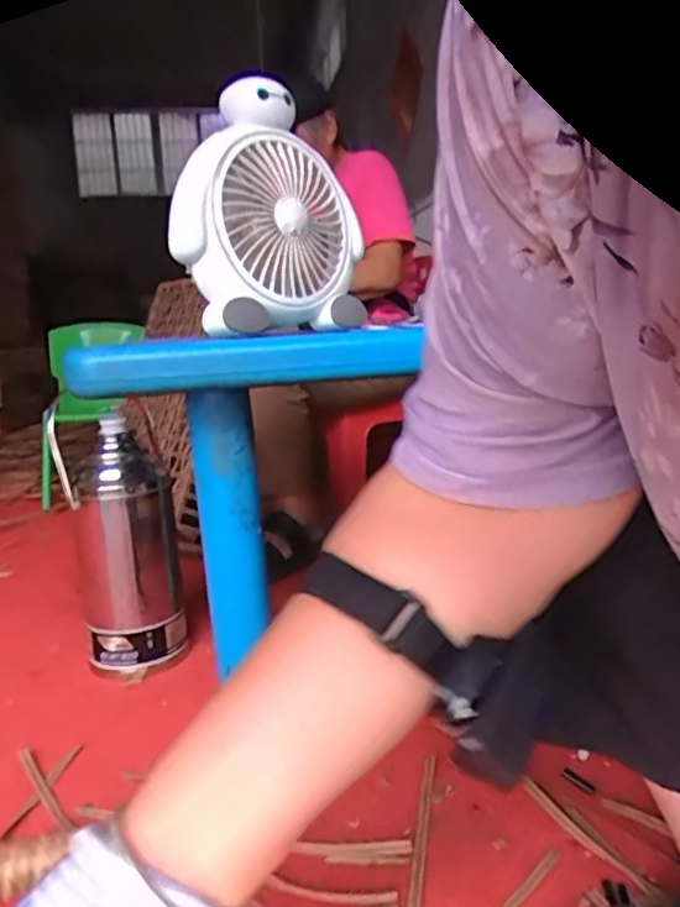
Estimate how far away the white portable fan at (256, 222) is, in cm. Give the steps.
Edge pixels: (259, 74), (259, 334)
Actual span ≈ 30.5 cm
Span in pixels = 334 - 74 = 260 px
Focal length ≈ 690 px
Distance = focal length × actual span / span in pixels = 690 × 30.5 / 260 = 80.9 cm
